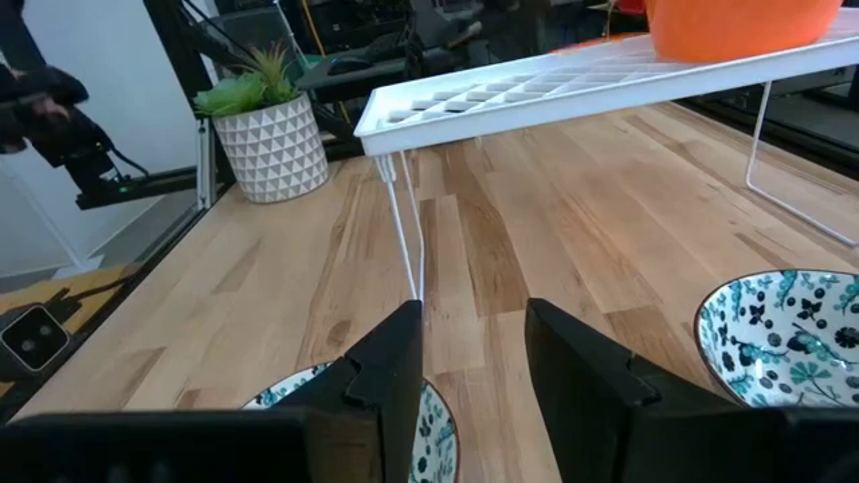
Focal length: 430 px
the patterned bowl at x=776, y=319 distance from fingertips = 215 mm
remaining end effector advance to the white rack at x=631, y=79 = 193 mm
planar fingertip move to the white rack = right by 112 mm; up by 56 mm
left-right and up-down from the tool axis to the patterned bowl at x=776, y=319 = right by 174 mm; down by 66 mm
